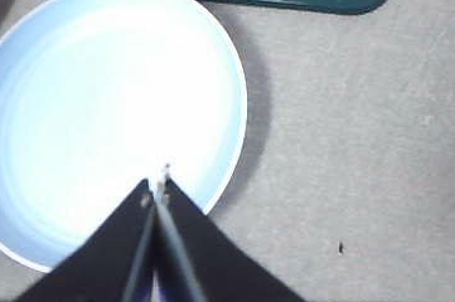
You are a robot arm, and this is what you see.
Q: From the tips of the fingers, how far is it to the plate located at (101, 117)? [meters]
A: Approx. 0.269 m
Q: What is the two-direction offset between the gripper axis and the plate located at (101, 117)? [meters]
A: Left 0.038 m and down 0.091 m
